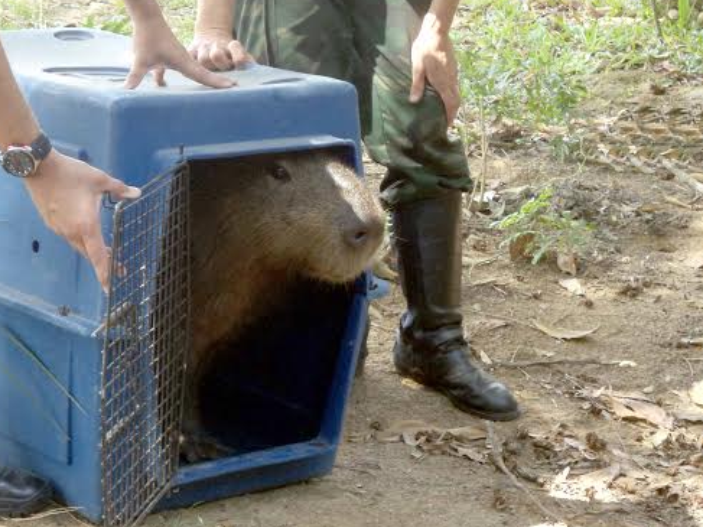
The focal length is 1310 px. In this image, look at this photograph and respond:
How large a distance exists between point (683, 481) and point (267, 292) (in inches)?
48.6

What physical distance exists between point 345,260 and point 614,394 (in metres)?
1.15

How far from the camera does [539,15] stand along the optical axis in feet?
27.5

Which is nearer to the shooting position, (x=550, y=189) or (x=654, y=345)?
(x=654, y=345)

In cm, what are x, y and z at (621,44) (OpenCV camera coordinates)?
(158, -129, 768)

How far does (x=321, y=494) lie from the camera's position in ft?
11.0

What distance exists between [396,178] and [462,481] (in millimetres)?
959

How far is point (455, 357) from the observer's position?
3.97m

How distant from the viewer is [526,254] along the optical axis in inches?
200

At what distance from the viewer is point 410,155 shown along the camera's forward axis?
383cm

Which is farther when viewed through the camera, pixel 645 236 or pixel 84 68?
pixel 645 236

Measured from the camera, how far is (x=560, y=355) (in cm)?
438

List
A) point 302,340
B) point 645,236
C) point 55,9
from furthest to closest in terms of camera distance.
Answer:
point 55,9
point 645,236
point 302,340

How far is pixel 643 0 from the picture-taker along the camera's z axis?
8386mm

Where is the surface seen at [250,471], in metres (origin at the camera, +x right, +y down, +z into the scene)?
(-0.25, 0.52, 3.28)

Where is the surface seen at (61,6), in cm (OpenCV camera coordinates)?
(-174, -154, 782)

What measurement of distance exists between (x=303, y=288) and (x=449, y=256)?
19.7 inches

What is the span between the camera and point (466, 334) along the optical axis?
177 inches

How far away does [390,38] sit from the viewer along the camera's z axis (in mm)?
3824

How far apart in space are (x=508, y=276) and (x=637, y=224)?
2.39 feet

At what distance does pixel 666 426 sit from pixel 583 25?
463 cm

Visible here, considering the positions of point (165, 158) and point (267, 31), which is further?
point (267, 31)

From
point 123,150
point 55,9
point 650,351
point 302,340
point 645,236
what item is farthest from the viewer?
point 55,9
